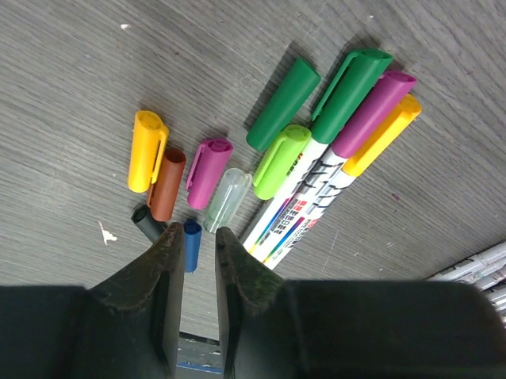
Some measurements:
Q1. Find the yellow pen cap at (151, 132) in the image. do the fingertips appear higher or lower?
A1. Lower.

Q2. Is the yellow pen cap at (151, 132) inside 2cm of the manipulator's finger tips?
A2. No.

